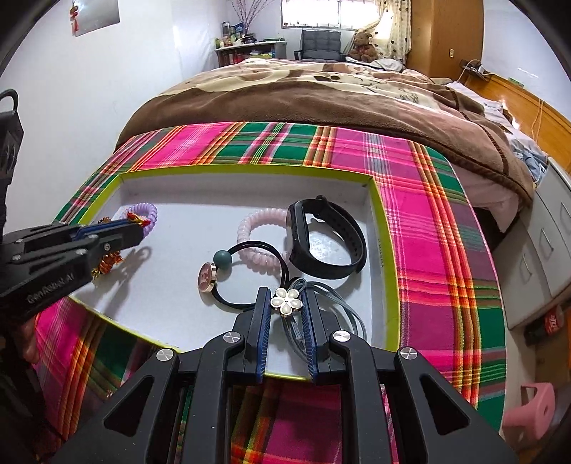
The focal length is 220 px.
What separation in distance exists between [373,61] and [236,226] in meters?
2.60

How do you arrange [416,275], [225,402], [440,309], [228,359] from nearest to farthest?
[225,402], [228,359], [440,309], [416,275]

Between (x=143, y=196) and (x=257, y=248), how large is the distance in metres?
0.16

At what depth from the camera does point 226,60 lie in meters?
1.89

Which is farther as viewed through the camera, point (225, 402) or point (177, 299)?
point (177, 299)

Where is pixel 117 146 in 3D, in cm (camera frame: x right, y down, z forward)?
(-69.6, -39.0, 66.1)

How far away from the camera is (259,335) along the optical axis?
0.270ft

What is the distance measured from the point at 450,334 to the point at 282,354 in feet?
0.38

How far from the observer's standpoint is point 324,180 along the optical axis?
176 millimetres

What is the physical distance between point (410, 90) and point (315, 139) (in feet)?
2.96

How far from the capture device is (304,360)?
112mm

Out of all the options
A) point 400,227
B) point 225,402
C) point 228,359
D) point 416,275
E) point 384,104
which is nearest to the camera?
point 225,402

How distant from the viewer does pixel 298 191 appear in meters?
0.19

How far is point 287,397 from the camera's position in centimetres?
10.0

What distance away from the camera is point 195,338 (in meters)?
0.12

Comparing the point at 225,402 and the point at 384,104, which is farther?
the point at 384,104

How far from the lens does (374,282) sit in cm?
13.6

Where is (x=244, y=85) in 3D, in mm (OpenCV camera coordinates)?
(-144, -576, 665)

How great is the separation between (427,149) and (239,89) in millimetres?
635

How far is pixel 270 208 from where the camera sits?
17.6 cm

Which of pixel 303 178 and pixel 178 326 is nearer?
pixel 178 326

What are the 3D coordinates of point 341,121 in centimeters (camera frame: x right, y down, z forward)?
(15.9, -32.5, 52.5)

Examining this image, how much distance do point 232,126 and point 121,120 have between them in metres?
1.47
